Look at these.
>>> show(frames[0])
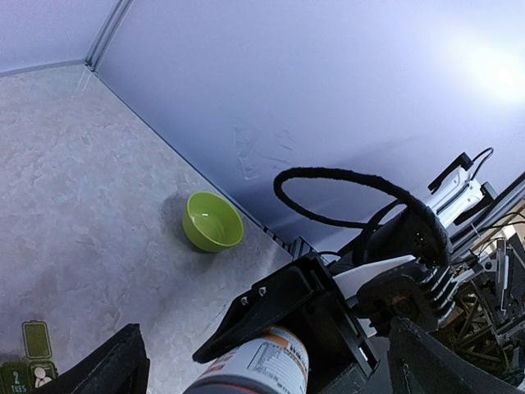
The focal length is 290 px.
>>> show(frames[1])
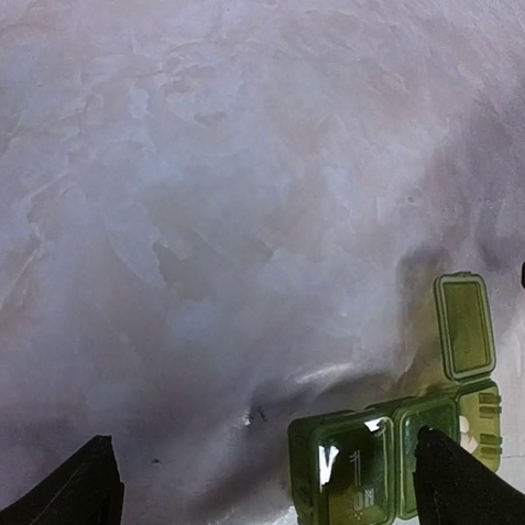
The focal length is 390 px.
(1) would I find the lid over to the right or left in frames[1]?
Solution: right
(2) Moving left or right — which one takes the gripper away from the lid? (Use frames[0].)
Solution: right
